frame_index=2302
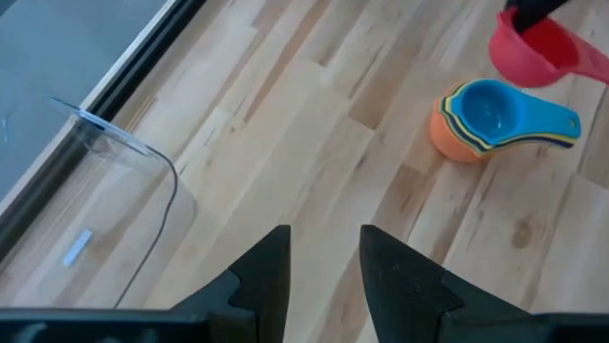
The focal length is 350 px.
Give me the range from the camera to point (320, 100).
Roughly 424 mm
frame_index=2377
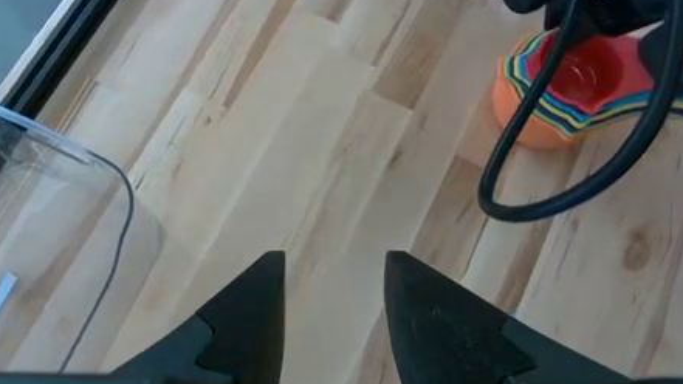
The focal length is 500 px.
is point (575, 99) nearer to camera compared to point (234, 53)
Yes
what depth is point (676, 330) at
Roughly 385 mm
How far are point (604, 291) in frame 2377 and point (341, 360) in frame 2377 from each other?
Roughly 202 mm
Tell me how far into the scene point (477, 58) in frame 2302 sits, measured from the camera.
Roughly 450 mm
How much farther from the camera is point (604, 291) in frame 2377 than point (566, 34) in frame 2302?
139 mm
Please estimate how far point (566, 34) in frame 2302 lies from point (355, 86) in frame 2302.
Roughly 220 mm
